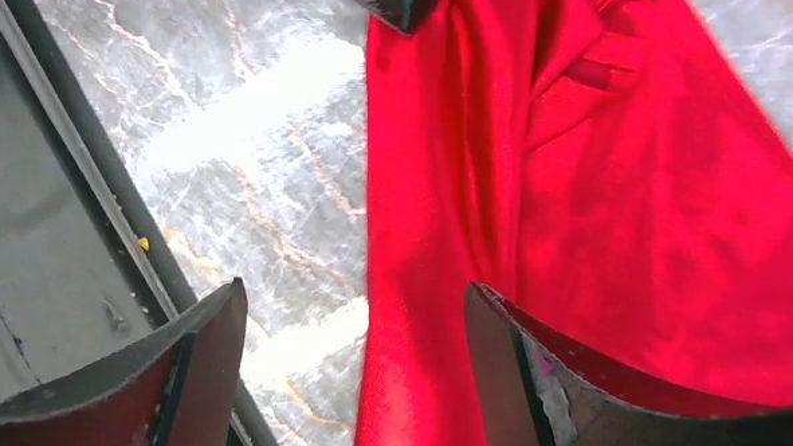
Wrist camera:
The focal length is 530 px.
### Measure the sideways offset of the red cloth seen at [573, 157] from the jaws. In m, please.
Close to 0.078 m right.

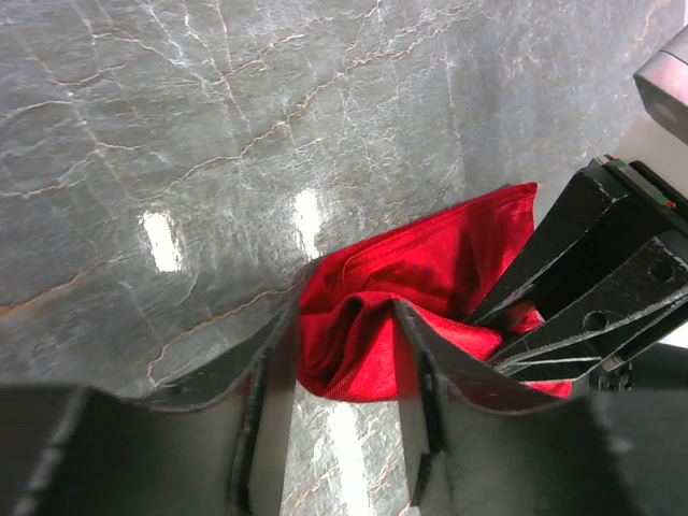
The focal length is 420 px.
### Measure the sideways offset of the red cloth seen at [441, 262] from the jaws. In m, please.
Close to 0.050 m right.

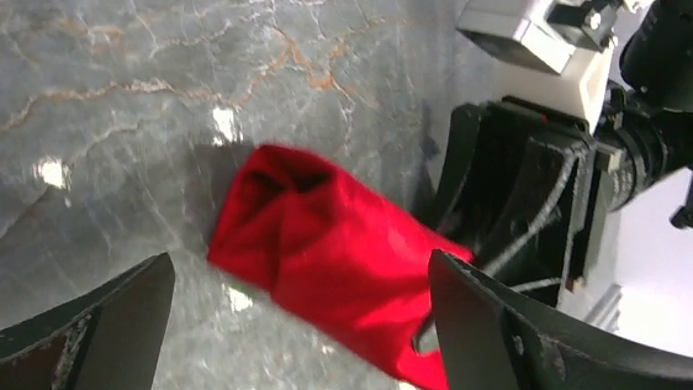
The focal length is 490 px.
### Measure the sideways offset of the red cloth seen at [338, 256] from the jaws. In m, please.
Close to 0.014 m right.

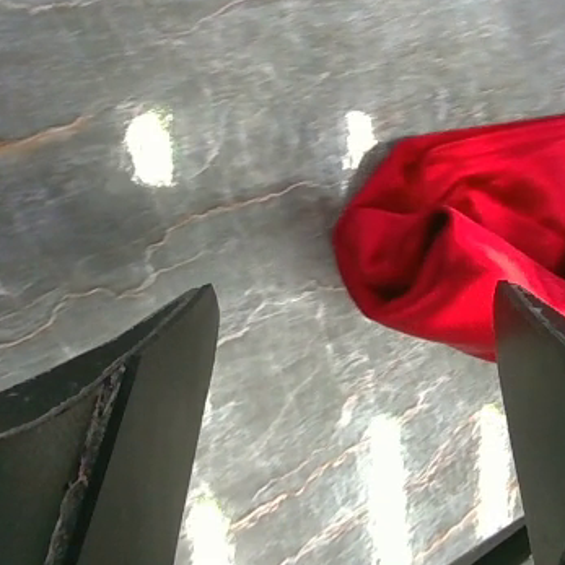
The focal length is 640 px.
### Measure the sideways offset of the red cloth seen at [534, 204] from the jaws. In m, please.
Close to 0.065 m right.

